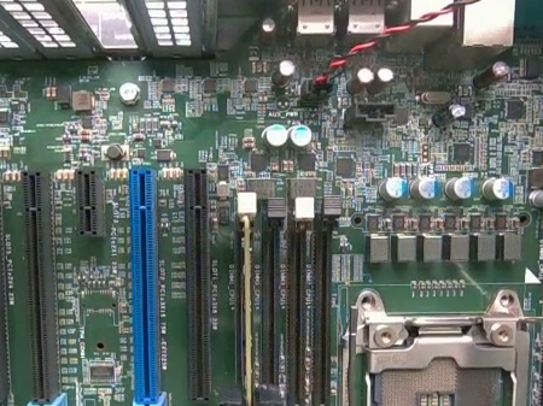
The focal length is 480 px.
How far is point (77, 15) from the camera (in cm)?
14.3
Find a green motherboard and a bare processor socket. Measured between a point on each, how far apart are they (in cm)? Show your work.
Green motherboard: pixel (121, 106), depth ~ 18.4 cm
Bare processor socket: pixel (439, 395), depth ~ 19.1 cm
Offset in the image plane ~ 17.1 cm
Depth offset = 19.1 - 18.4 = 0.7 cm
Straight-line distance = sqrt(offset in the image plane**2 + depth offset**2) = sqrt(17.1**2 + 0.7**2) = 17.1 cm
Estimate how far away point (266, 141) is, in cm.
18.2
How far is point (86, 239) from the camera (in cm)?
18.8
